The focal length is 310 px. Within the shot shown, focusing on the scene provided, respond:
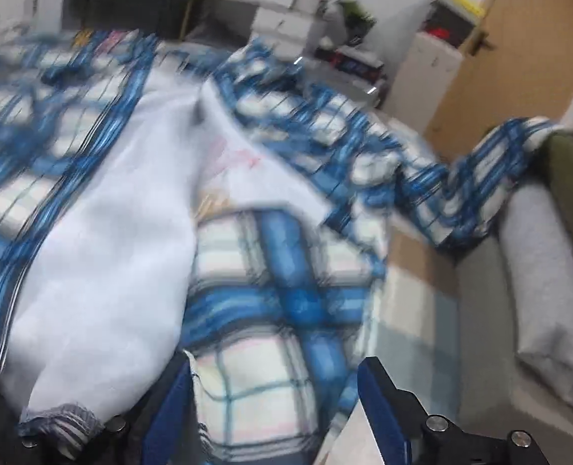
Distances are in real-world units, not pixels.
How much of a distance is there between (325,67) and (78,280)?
140.2 cm

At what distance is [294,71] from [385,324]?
37.4 cm

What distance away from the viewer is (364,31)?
143.8cm

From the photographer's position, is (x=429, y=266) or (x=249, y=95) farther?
(x=249, y=95)

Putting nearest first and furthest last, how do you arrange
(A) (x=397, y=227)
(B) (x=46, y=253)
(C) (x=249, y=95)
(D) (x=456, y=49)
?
(B) (x=46, y=253) < (A) (x=397, y=227) < (C) (x=249, y=95) < (D) (x=456, y=49)

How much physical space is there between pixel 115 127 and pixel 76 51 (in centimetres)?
27.6

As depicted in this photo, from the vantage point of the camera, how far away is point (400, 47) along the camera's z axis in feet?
4.549

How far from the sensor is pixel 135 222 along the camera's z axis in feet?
0.492

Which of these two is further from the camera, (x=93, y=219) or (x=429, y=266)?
(x=429, y=266)

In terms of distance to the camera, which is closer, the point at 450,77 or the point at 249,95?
the point at 249,95

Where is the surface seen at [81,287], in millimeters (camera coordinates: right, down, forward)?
(-93, 22, 117)

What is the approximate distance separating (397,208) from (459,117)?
1744 mm

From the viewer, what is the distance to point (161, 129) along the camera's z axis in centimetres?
23.6

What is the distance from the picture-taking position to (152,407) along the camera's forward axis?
0.234 ft

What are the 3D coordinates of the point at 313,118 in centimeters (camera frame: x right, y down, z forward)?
(3.4, -14.7, 37.6)

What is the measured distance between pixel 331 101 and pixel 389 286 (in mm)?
301

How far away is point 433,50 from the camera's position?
1137 millimetres

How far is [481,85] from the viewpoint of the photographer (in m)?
1.427

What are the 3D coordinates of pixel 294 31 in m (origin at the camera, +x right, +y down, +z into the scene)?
(0.046, -1.059, 1.360)

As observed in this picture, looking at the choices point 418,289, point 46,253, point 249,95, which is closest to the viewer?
point 46,253

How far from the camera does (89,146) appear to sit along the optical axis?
0.200 metres

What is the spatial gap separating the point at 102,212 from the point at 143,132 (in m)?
0.108

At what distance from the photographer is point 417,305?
0.221 meters
